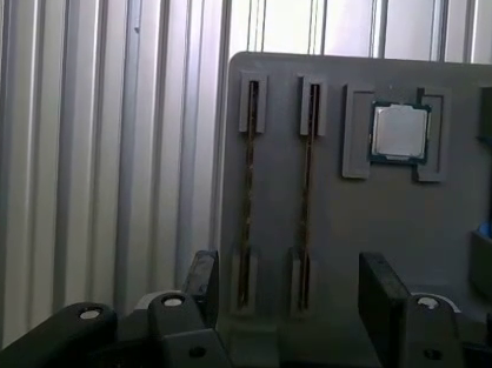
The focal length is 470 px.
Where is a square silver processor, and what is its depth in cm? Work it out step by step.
Position in the image: (400, 126)
Opposite edges: (399, 105), (399, 160)
Size in pixels = 160 − 105 = 55 px
Real size ≈ 3.4 cm
Depth = focal length × real size ÷ size in pixels = 470 × 3.4 ÷ 55 = 29.1 cm
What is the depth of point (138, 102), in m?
0.301
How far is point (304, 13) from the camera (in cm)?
29.9
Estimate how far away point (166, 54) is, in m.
0.300
